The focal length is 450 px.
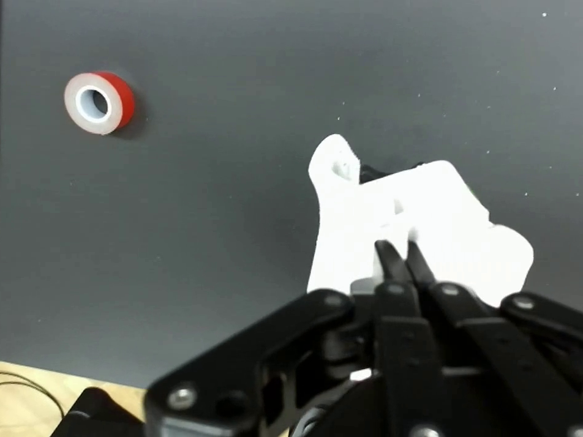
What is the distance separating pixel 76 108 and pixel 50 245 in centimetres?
17.8

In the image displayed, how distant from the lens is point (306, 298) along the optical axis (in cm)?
12.1

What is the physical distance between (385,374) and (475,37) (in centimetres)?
35.9

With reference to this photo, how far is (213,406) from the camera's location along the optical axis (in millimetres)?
86

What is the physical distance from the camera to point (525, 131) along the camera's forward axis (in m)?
0.39

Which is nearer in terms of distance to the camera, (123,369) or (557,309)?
(557,309)

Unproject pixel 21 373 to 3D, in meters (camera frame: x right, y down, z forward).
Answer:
(-0.969, 0.557, 1.675)

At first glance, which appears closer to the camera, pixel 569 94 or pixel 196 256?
pixel 569 94

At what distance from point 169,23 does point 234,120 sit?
0.10 m

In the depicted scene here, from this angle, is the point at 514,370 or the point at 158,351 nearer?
the point at 514,370

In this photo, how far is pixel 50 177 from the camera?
471mm

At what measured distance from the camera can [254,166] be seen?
438mm

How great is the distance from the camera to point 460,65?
1.231 ft

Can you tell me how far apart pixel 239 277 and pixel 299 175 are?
137 mm

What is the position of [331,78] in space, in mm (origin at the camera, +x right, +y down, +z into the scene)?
(36, -124, 394)

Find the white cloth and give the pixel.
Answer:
(443,224)

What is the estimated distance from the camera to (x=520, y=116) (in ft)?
1.26

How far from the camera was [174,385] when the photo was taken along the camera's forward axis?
8.9 centimetres
